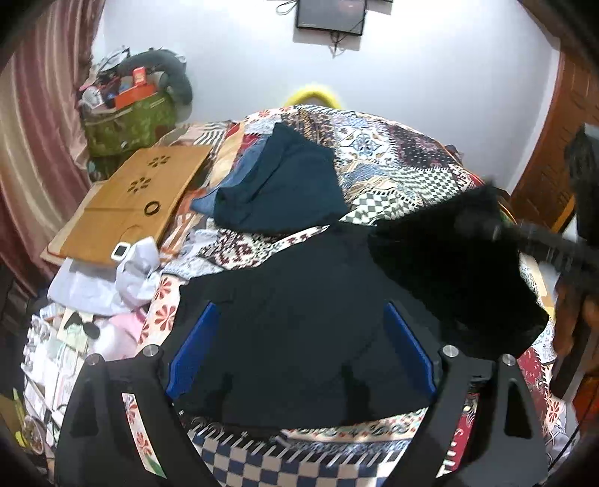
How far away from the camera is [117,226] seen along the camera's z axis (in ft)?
1.37

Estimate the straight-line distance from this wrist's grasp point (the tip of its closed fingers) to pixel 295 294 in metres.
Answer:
0.12

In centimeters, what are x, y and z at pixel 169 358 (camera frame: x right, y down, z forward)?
(-4.8, 4.2, 6.6)

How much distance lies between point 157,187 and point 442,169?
83.8 cm

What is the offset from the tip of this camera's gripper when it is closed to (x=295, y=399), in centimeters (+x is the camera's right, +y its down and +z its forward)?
(-0.4, 9.8, 3.0)

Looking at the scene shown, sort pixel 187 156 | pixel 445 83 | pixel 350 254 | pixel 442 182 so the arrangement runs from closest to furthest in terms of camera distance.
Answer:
1. pixel 350 254
2. pixel 442 182
3. pixel 187 156
4. pixel 445 83

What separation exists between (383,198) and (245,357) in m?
0.36

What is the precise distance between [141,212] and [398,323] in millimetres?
572

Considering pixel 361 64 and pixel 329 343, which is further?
pixel 361 64

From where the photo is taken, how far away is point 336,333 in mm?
207

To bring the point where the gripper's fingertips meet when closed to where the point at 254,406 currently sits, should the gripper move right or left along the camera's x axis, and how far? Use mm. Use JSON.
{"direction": "left", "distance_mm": 40}

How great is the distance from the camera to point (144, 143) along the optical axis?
1.06 meters

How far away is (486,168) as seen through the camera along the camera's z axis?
1.57 m

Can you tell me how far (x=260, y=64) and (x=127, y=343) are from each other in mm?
1558

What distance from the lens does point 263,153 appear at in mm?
515

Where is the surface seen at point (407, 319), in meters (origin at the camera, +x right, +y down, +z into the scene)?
(0.047, 0.034, 0.090)

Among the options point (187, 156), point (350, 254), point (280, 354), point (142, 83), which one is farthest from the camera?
point (142, 83)

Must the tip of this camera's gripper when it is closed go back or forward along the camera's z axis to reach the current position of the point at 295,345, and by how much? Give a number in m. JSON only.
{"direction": "forward", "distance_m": 0.074}

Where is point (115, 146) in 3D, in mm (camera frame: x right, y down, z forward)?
(-1200, -616, 1029)

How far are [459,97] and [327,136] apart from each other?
140.0 cm

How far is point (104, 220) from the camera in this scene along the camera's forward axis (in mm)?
425

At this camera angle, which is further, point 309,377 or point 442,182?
point 442,182

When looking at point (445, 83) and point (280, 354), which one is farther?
point (445, 83)

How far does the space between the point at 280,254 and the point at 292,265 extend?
30 mm

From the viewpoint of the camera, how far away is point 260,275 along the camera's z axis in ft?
0.93

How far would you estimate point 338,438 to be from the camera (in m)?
0.13

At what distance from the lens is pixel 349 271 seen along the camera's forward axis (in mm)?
264
